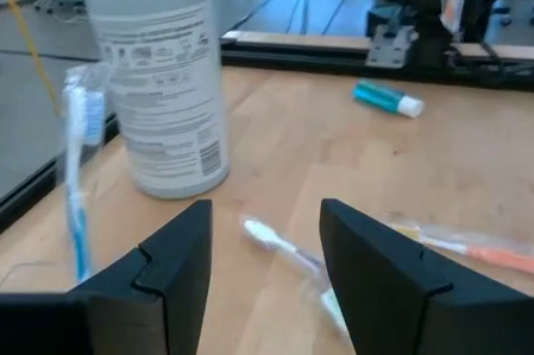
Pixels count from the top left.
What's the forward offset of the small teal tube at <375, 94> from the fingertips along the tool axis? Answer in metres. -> 0.399m ahead.
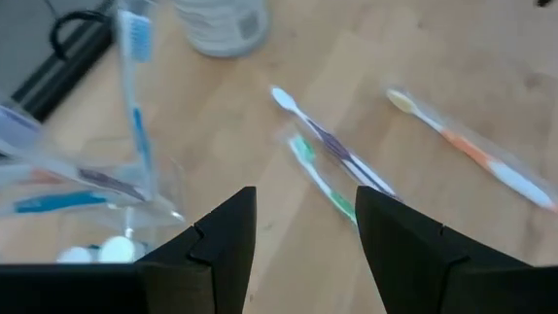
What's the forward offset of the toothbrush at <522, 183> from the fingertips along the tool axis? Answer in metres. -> 0.157m ahead.
